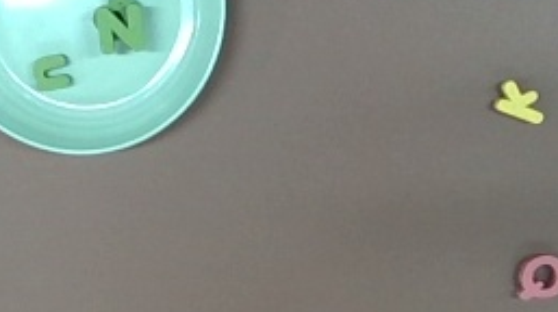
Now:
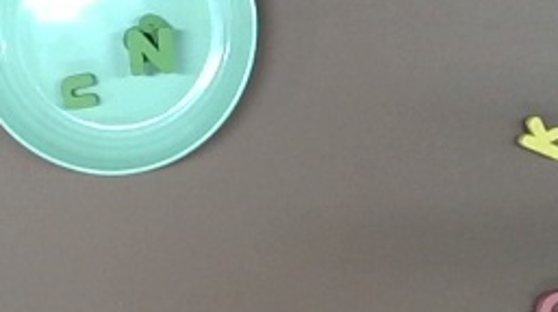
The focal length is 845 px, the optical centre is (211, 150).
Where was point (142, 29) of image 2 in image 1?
[111, 7]
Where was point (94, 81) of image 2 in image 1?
[66, 61]
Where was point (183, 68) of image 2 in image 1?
[154, 45]
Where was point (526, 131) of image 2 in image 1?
[502, 95]
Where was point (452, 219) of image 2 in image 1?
[431, 187]
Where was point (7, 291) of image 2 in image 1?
out of view
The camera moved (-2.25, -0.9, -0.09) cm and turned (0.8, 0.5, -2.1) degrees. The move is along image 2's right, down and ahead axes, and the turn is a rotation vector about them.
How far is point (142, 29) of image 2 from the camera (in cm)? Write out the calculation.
Same point in image 1: (111, 7)
Lens distortion: small
With the camera's turn undone = (111, 7) rotated by (-0.8, -0.5, 2.1) degrees = (109, 15)
Parallax in x = 109 - 142 = -33 px
Pixels from centre = 109 - 211 = -102 px
Depth = (focal length × move right - pixels from centre × move ahead) / parallax = (845 × (-2.25) - (-102) × (-0.09)) / (-33) = (-1901.25 - 9.18) / (-33) = -1910.43 / (-33) = 57.9 cm
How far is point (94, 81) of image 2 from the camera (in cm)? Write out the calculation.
Same point in image 1: (66, 61)
Lens distortion: small
With the camera's turn undone = (66, 61) rotated by (-0.8, -0.5, 2.1) degrees = (62, 67)
Parallax in x = 62 - 94 = -32 px
Pixels from centre = 62 - 211 = -149 px
Depth = (focal length × move right - pixels from centre × move ahead) / parallax = (845 × (-2.25) - (-149) × (-0.09)) / (-32) = (-1901.25 - 13.41) / (-32) = -1914.66 / (-32) = 59.8 cm
